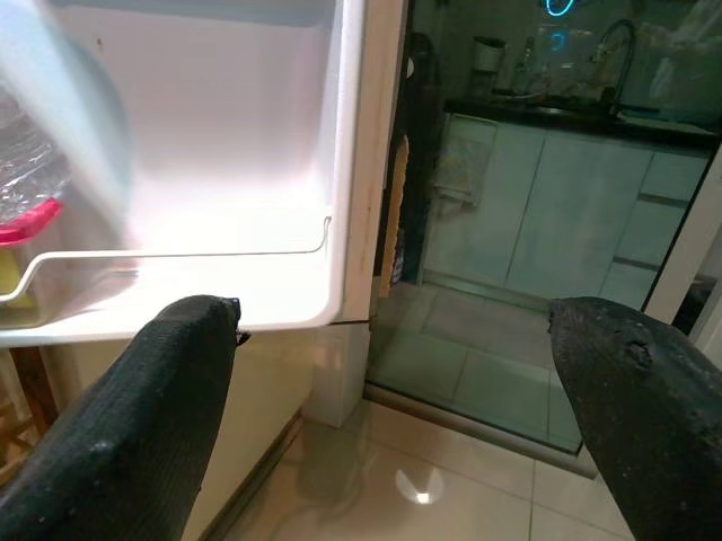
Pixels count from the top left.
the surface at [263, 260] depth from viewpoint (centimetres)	34.6
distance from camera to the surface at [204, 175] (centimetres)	33.1
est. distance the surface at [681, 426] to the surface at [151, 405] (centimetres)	7.2
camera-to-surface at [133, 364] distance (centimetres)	6.6
